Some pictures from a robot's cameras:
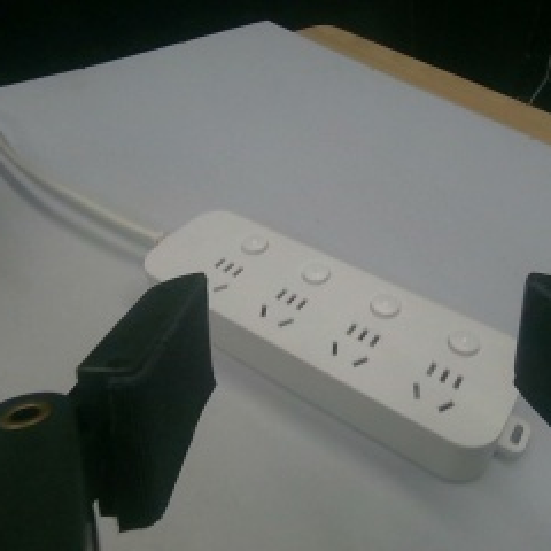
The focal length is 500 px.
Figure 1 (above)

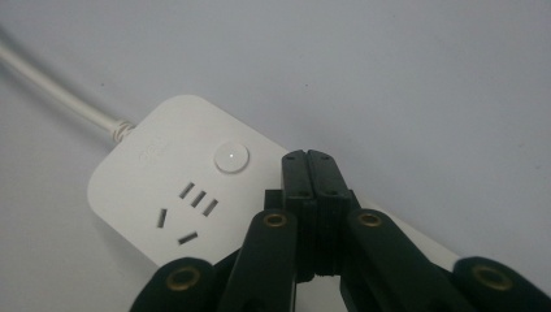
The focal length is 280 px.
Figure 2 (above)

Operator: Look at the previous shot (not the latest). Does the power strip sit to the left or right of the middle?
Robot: Right
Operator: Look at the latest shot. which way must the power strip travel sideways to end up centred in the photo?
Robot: Right
